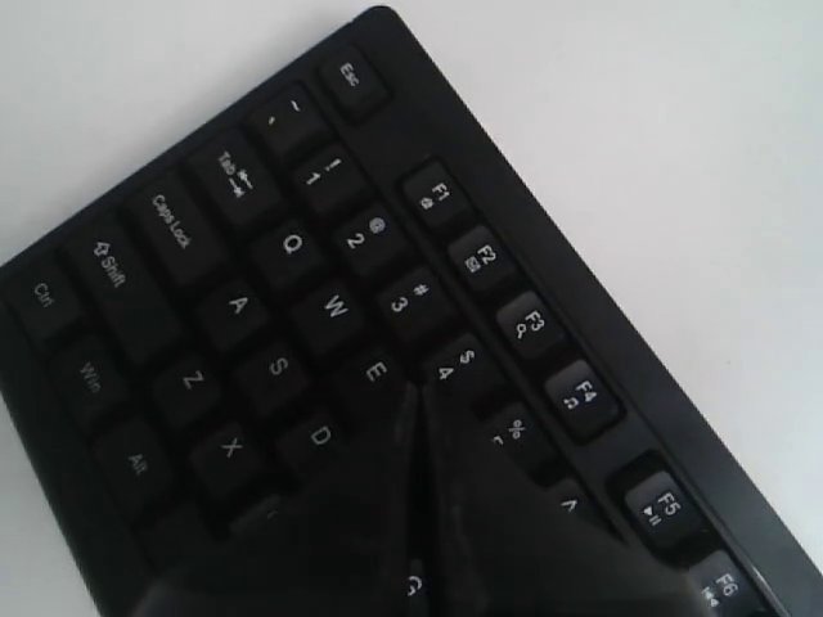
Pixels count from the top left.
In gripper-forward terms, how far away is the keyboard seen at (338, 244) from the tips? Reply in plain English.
1.9 inches or so.

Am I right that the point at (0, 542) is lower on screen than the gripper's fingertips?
Yes.

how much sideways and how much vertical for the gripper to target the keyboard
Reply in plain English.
About 0.7 inches to the left and 1.1 inches up.

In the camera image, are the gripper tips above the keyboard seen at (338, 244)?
No.

